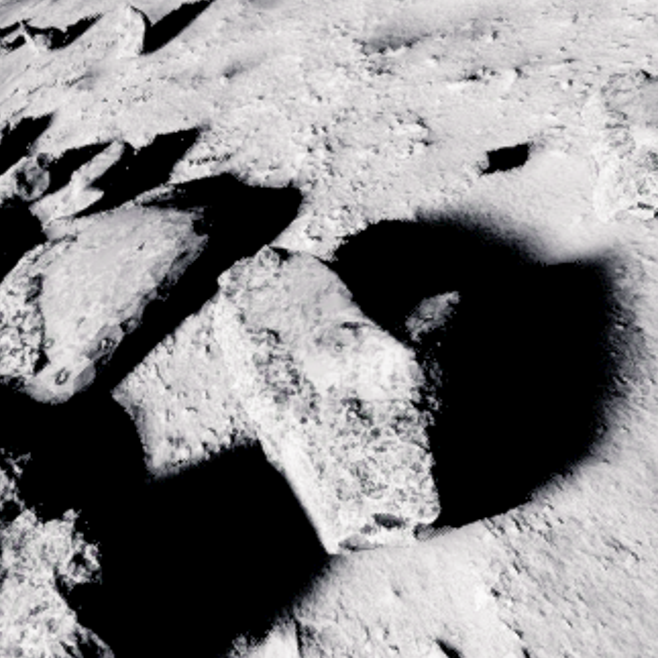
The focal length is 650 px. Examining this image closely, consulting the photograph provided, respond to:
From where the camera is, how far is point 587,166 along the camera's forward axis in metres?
2.84

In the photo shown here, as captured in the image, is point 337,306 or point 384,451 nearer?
point 384,451

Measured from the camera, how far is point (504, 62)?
3.56 metres

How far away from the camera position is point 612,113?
2550 millimetres

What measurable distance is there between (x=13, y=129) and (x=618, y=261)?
20.2 feet

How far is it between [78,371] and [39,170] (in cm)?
250

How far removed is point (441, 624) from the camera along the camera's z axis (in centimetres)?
194

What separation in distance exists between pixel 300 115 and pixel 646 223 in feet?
7.36

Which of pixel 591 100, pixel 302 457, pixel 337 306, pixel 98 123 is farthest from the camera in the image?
pixel 98 123

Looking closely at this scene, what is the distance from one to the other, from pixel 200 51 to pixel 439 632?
5.11 meters

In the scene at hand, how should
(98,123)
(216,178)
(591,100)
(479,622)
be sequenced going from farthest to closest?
1. (98,123)
2. (216,178)
3. (591,100)
4. (479,622)

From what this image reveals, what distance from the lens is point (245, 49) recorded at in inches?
203

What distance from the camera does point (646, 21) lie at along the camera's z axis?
3338 millimetres

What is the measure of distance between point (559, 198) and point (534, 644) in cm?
168

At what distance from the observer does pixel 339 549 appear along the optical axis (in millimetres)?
2049

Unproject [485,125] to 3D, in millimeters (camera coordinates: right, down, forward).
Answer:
(724, -995, 3280)

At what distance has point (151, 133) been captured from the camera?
15.9ft

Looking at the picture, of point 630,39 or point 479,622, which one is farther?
point 630,39

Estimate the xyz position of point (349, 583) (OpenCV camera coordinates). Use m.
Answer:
(0.04, 0.77, 2.09)

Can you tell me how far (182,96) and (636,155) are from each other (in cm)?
370

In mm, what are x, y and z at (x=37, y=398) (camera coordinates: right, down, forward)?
(-1444, 341, 3037)

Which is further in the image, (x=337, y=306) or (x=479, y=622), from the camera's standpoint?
(x=337, y=306)

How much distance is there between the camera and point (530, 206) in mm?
2820
